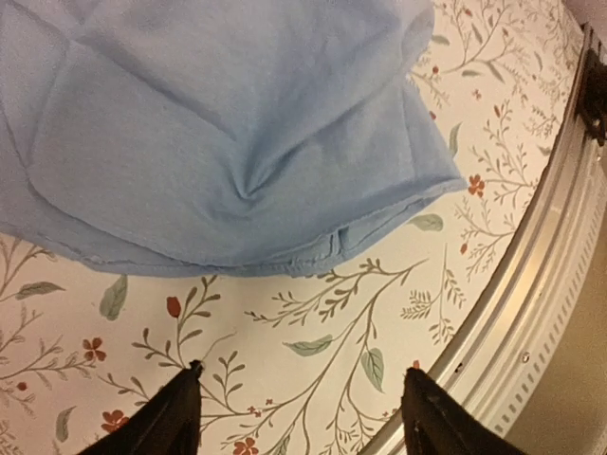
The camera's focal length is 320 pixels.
Trimming one side off the image so that the part of the cloth at column 184, row 136 is cut out, which side goes, the left or right?
(1) left
(2) right
(1) left
If the wrist turned the camera toward the cloth at column 184, row 136, would it be turning right or left?
(1) right
(2) left
(2) left
